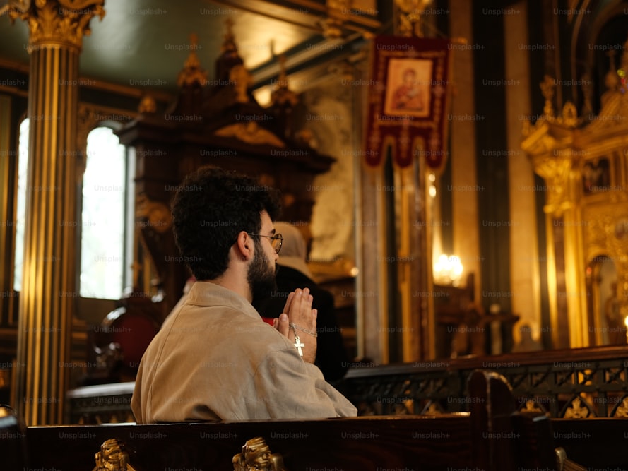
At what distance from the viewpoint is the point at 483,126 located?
50.5 ft

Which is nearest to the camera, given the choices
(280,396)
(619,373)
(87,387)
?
(280,396)

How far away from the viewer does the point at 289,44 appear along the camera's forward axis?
12404 mm

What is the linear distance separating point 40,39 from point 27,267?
6.62ft

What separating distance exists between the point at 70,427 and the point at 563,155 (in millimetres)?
12450

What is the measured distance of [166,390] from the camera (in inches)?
102

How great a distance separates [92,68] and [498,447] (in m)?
13.5

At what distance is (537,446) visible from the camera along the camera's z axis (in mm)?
1392

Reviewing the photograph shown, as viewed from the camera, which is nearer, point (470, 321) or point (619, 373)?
point (619, 373)

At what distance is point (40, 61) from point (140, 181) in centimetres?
325

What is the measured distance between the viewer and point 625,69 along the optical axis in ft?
45.2

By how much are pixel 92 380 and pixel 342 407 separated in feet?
21.6

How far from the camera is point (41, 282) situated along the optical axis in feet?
23.7

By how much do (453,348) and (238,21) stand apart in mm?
5948

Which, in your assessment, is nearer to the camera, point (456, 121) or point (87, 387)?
point (87, 387)

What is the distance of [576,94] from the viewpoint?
14320mm

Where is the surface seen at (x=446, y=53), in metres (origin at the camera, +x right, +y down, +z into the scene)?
(1.35, -1.85, 8.71)

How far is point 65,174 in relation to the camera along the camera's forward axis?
7.49m

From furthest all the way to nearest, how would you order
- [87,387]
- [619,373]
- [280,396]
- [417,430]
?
[87,387]
[619,373]
[280,396]
[417,430]

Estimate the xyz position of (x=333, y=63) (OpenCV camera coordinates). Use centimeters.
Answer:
(26, -232, 1163)

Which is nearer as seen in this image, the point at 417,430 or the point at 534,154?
the point at 417,430

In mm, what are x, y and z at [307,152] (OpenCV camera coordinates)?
(-86, -1133, 11713)

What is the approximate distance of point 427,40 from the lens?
8.72 m
